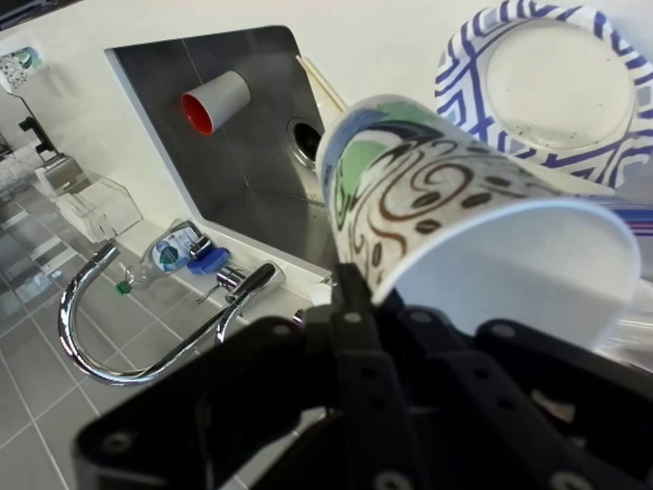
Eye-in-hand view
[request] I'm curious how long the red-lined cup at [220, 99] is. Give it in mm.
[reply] 135
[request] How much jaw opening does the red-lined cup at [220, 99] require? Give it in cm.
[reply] 8.3
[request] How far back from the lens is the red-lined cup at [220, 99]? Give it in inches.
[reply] 37.3
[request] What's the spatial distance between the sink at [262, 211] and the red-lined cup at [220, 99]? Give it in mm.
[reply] 292
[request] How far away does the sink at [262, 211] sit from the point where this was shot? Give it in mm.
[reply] 1149
